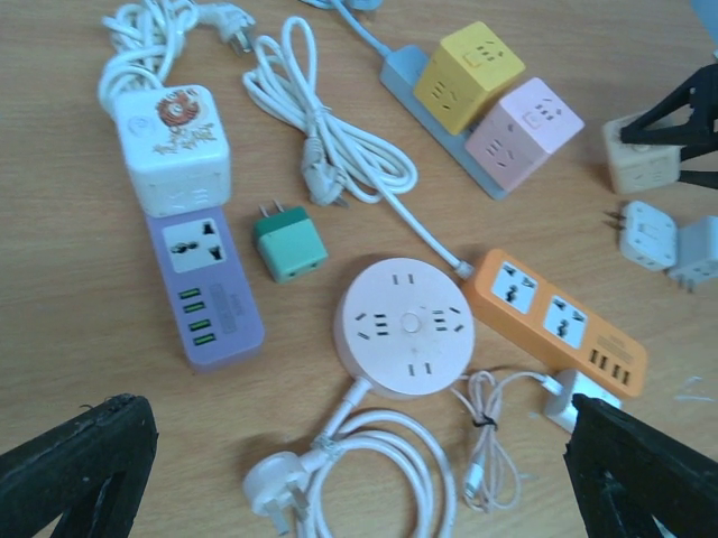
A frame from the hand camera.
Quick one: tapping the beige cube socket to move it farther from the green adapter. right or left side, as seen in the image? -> Left.
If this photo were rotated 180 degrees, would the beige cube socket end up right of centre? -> No.
